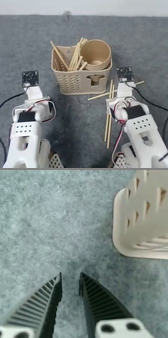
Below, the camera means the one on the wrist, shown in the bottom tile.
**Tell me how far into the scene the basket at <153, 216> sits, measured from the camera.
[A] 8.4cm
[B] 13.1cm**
A

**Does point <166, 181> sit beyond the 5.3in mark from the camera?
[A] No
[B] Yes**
A

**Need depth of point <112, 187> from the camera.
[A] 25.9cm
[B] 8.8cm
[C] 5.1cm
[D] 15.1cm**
D

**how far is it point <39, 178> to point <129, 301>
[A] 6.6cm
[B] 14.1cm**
B

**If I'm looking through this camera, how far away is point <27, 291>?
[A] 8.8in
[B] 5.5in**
B

